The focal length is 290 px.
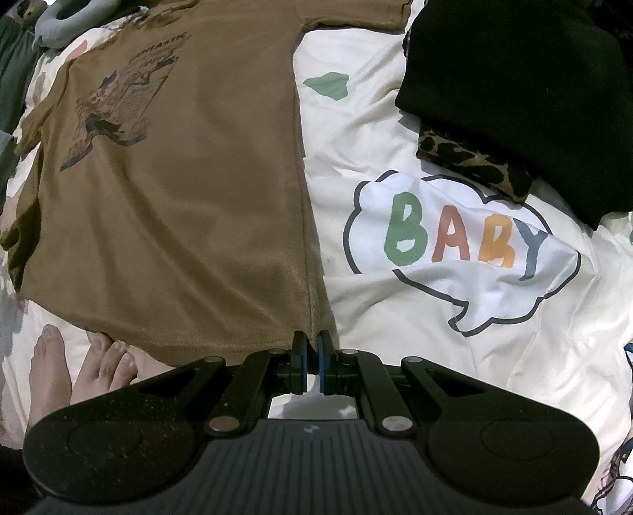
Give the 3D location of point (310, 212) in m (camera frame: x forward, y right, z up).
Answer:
(0.205, -0.004, 0.040)

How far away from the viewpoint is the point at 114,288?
0.693ft

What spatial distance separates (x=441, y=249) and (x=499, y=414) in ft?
0.487

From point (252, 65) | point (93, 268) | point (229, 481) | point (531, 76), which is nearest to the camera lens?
point (229, 481)

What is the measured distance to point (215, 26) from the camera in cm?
31.5

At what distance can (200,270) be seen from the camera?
0.191 m

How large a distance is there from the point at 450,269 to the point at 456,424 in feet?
0.484

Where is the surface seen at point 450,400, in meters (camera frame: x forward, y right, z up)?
(0.061, 0.033, -0.032)

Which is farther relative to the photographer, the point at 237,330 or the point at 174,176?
the point at 174,176

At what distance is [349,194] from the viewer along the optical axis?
0.666 feet

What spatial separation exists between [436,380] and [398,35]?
0.369 m

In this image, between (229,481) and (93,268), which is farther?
(93,268)

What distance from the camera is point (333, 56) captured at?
25.9cm

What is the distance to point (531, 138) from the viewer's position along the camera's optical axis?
0.159 meters

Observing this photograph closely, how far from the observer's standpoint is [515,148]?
0.169 metres

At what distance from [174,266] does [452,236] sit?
19.8 centimetres

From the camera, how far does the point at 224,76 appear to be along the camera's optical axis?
0.886 feet

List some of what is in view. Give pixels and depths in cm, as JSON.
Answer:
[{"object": "bed", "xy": [396, 309], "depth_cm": 18.7}]
